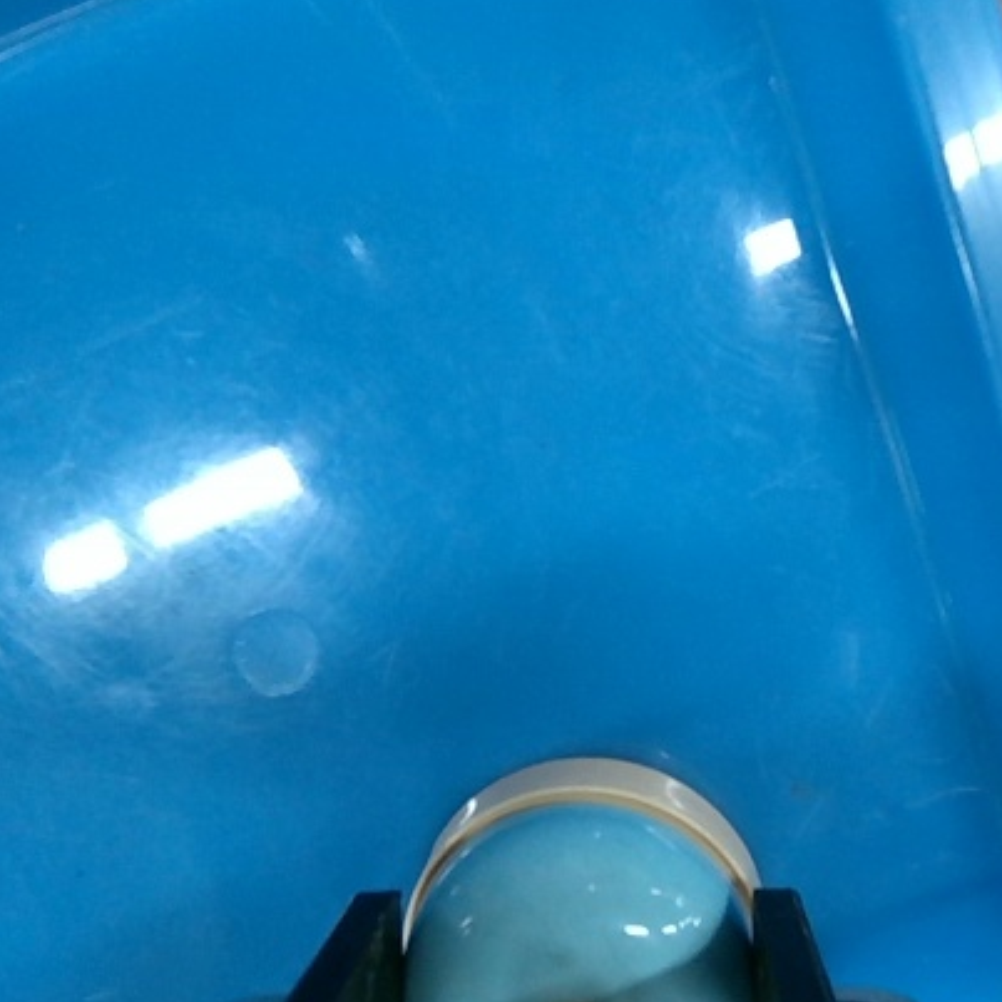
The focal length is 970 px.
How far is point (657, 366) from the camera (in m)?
0.160
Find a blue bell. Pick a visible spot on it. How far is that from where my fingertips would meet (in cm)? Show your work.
Where the fingertips would meet: at (573, 933), depth ~ 16.4 cm
Blue bell: at (578, 970), depth ~ 13.4 cm
Ahead = object depth - fingertip depth = 13.4 - 16.4 = -3.0 cm
Right of the fingertips ~ 0.3 cm
Down from the fingertips ~ -0.5 cm
Total distance = sqrt(ahead**2 + right**2 + down**2) = sqrt((-3.0)**2 + 0.3**2 + (-0.5)**2) = 3.1 cm
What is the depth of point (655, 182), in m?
0.155
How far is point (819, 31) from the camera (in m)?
0.140
